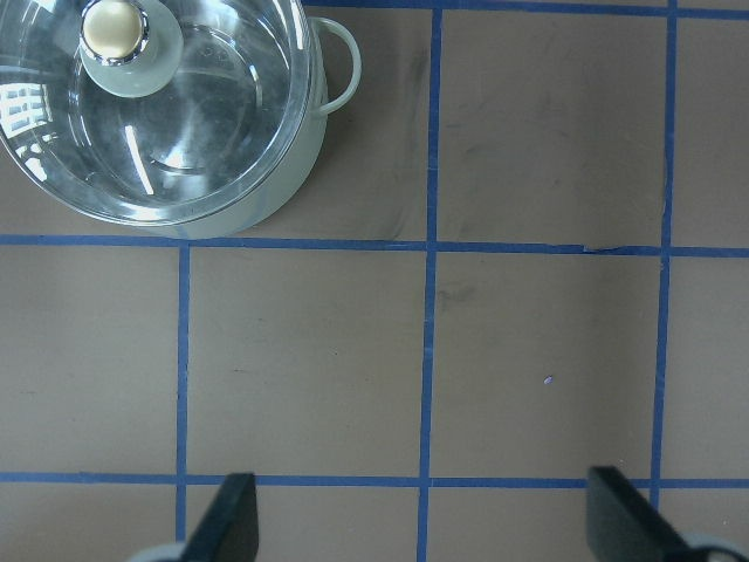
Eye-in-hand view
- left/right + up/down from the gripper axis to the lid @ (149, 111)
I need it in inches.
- left 8.2 inches, up 6.9 inches
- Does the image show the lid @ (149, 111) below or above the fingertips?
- above
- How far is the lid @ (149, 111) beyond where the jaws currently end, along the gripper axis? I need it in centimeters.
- 32.2 centimeters
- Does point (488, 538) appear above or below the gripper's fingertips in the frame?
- below
